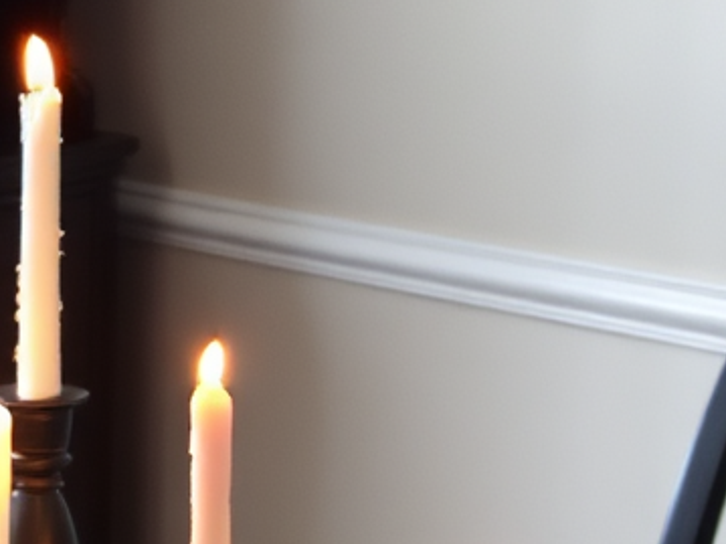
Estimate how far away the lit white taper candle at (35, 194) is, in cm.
150.7
